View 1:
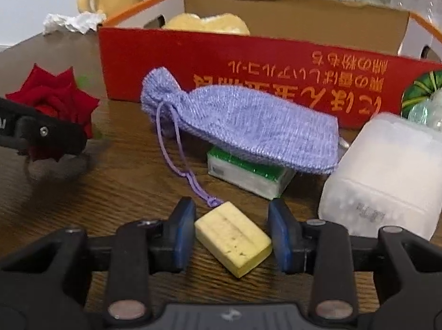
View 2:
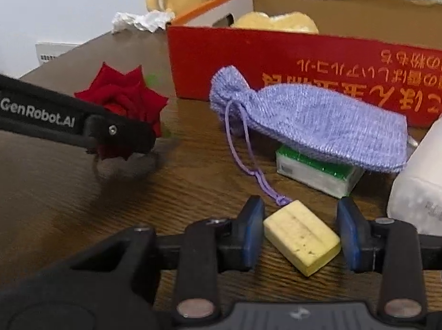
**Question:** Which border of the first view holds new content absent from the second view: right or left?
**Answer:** Right.

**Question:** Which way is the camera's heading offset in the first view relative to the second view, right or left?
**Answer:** Right.

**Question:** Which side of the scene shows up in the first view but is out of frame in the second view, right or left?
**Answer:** Right.

